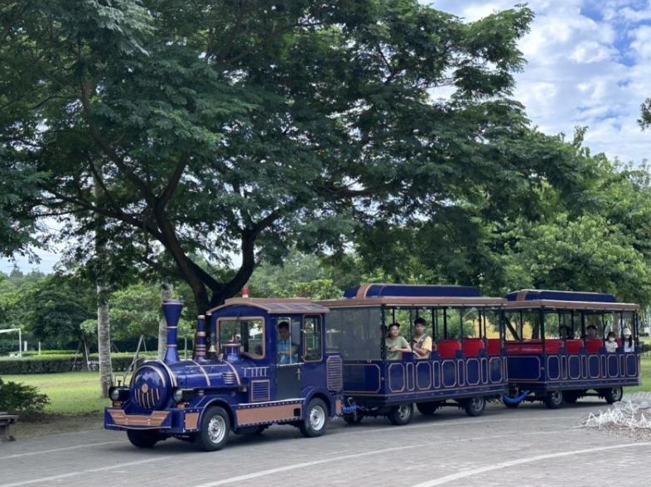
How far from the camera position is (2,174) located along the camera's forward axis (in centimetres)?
1663

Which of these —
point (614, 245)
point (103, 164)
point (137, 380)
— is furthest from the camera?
point (614, 245)

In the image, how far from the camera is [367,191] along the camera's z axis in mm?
23311

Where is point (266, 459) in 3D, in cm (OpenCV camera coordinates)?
(-84, 307, 1405)

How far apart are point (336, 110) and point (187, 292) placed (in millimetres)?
16041

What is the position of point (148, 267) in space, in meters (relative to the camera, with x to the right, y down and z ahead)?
(-4.73, 0.64, 26.58)

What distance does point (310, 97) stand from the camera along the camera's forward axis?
74.4ft

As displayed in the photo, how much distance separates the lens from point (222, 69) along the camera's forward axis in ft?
69.0

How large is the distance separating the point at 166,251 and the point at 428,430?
10.7m

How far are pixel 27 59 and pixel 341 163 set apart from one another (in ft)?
23.3

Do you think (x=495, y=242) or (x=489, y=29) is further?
(x=495, y=242)

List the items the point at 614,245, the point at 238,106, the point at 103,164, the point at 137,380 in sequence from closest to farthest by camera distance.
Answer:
the point at 137,380 → the point at 238,106 → the point at 103,164 → the point at 614,245

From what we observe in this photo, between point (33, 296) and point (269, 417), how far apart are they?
49435mm

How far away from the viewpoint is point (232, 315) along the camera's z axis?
55.4ft

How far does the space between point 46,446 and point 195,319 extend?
97.3 ft

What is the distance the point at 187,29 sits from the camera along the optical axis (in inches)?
805

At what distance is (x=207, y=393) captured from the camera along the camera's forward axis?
15.5m

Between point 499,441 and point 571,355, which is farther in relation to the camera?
point 571,355

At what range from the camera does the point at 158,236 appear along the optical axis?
23371 mm

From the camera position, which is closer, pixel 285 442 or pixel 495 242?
pixel 285 442

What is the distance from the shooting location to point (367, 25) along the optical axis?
68.2ft

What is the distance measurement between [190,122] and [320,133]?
174 inches

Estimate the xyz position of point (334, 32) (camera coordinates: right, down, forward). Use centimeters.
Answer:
(20, -476, 2238)
